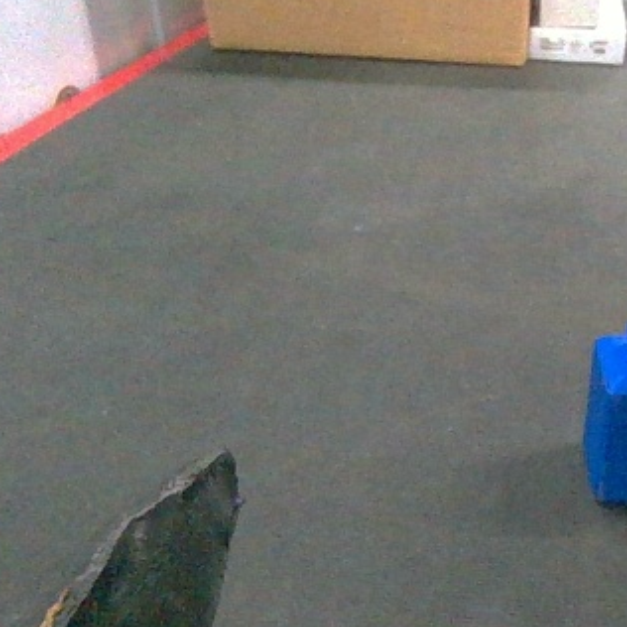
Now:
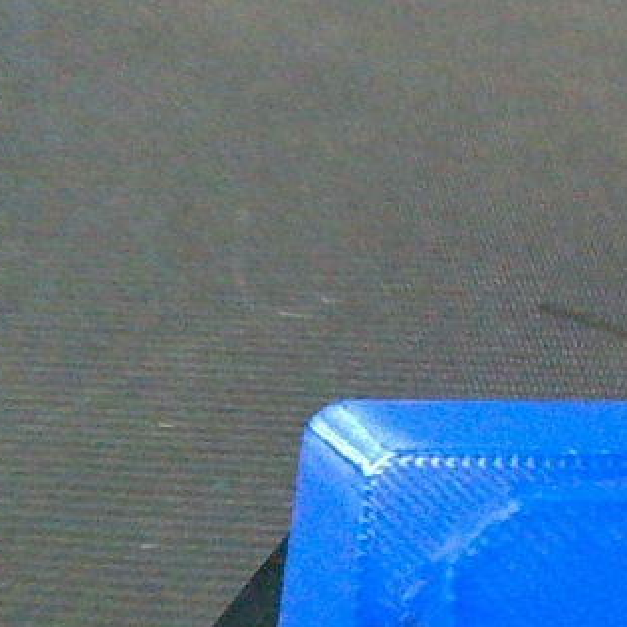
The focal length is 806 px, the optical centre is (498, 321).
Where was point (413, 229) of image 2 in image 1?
[539, 371]
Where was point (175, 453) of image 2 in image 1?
[459, 438]
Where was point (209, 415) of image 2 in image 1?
[470, 427]
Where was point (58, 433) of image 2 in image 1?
[410, 431]
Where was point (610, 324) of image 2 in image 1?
out of view
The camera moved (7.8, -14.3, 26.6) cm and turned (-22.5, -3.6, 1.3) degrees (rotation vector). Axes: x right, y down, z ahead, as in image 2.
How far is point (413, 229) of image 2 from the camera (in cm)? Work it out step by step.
Match in image 1: (539, 371)
Lens distortion: small
Without the rotation = (539, 371) rotated by (22.5, 3.6, -1.3) degrees = (592, 42)
Parallax in y = 42 − 229 = -187 px
Pixels from centre = 42 − 321 = -279 px
Depth = (focal length × move down − pixels from centre × move ahead) ÷ parallax = (806 × (-14.3) − (-279) × 26.6) ÷ (-187) = (-11525.8 − (-7421.4)) ÷ (-187) = -4104.4 ÷ (-187) = 21.9 cm
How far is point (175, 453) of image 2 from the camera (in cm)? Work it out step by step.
Match in image 1: (459, 438)
Lens distortion: small
Without the rotation = (459, 438) rotated by (22.5, 3.6, -1.3) degrees = (509, 117)
Parallax in y = 117 − 453 = -336 px
Pixels from centre = 117 − 321 = -204 px
Depth = (focal length × move down − pixels from centre × move ahead) ÷ parallax = (806 × (-14.3) − (-204) × 26.6) ÷ (-336) = (-11525.8 − (-5426.4)) ÷ (-336) = -6099.4 ÷ (-336) = 18.2 cm
